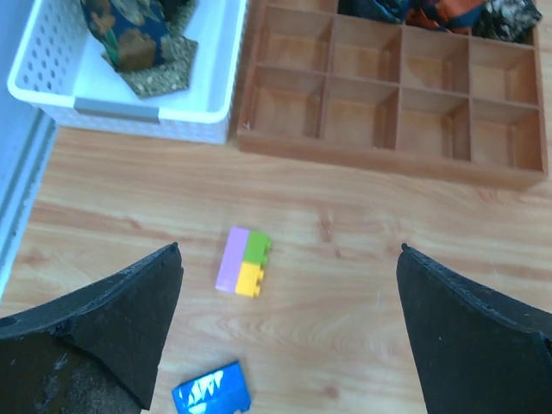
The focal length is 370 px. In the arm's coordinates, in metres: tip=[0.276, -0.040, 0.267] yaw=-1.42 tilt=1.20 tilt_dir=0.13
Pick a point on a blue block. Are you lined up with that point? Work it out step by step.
Blue block: pixel (214, 394)
Going straight down, the gripper lands at: (273, 301)
Offset right in the picture ≈ -0.053 m
Offset up in the picture ≈ -0.086 m
Picture right, in the arm's axes = (cos(yaw), sin(yaw)) = (cos(-1.42), sin(-1.42)) = (0.150, -0.989)
Picture up, in the arm's axes = (-sin(yaw), cos(yaw)) = (0.989, 0.150)
Move = offset right · picture right + offset up · picture up = -0.053 · (0.150, -0.989) + (-0.086) · (0.989, 0.150) = (-0.093, 0.040) m
New position = tip + move = (0.276, -0.040) + (-0.093, 0.040) = (0.183, 0.000) m
Length of the move = √((-0.093)² + 0.040²) = 0.101 m
Lined up (within 0.02 m)? 0.101 ≥ 0.02, so no
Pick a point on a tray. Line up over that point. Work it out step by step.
Tray: pixel (404, 99)
Going straight down, the gripper lands at: (273, 301)
Offset right in the picture ≈ 0.150 m
Offset up in the picture ≈ 0.237 m
Picture right, in the arm's axes = (cos(yaw), sin(yaw)) = (cos(-1.42), sin(-1.42)) = (0.150, -0.989)
Picture up, in the arm's axes = (-sin(yaw), cos(yaw)) = (0.989, 0.150)
Move = offset right · picture right + offset up · picture up = 0.150 · (0.150, -0.989) + 0.237 · (0.989, 0.150) = (0.257, -0.113) m
New position = tip + move = (0.276, -0.040) + (0.257, -0.113) = (0.533, -0.153) m
Length of the move = √(0.257² + (-0.113)²) = 0.281 m
Already lined up (within 0.02 m)? 0.281 ≥ 0.02, so no
